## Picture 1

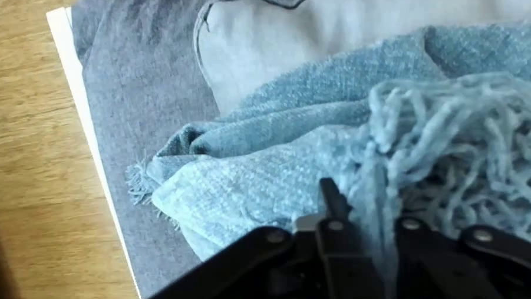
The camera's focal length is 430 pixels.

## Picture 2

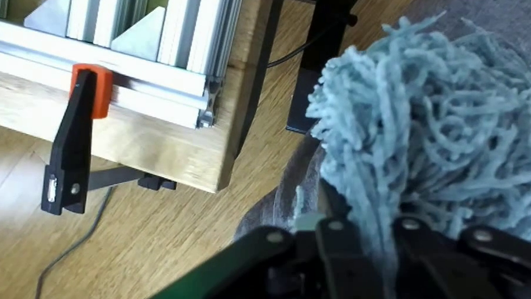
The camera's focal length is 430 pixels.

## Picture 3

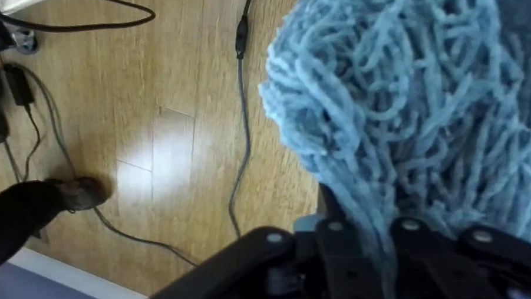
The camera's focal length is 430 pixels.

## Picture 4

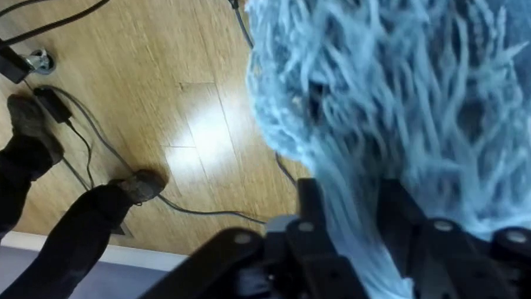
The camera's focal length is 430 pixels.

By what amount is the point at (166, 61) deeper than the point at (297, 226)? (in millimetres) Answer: ~1185 mm
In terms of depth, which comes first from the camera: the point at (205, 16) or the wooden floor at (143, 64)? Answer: The point at (205, 16)
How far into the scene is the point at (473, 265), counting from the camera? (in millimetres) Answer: ~99 mm
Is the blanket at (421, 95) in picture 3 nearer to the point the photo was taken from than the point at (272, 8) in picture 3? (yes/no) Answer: Yes
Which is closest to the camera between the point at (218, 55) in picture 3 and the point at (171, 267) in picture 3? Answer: The point at (218, 55) in picture 3
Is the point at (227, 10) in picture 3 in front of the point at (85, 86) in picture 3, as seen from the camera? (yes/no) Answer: Yes
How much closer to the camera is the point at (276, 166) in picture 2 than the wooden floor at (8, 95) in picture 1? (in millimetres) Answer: 186 mm
